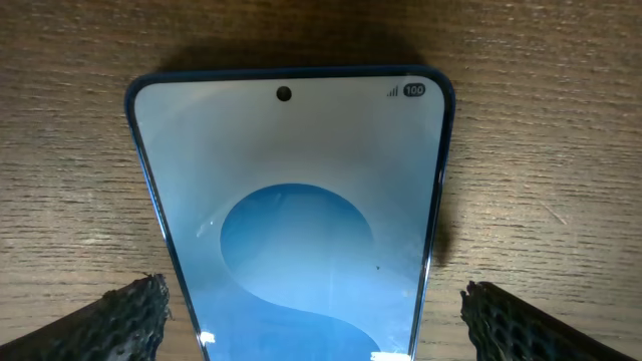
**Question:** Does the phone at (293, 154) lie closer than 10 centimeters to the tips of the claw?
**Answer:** Yep.

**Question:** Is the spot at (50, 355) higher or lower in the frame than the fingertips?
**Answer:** Lower.

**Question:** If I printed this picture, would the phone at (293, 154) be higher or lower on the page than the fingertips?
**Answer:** Higher.

